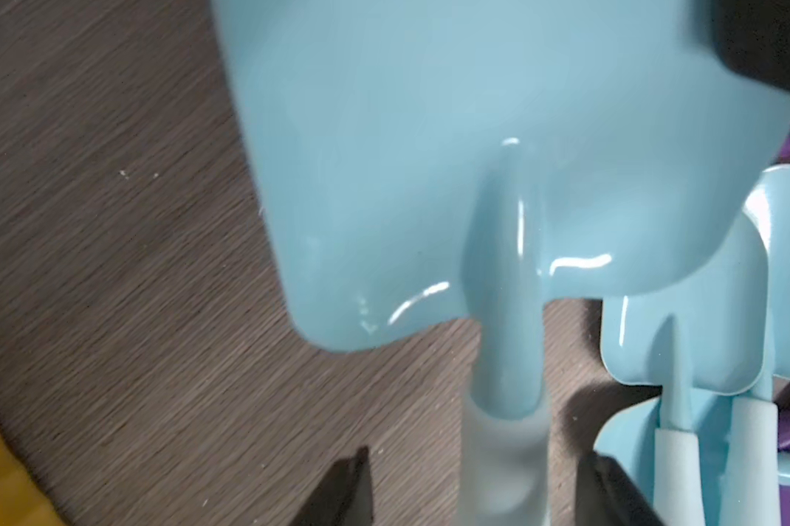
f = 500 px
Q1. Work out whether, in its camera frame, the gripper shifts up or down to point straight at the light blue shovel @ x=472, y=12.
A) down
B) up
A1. B

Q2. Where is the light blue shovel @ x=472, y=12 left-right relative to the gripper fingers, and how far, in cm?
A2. 0.1 centimeters to the right

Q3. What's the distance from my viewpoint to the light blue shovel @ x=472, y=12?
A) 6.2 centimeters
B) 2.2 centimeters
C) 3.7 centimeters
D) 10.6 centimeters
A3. A

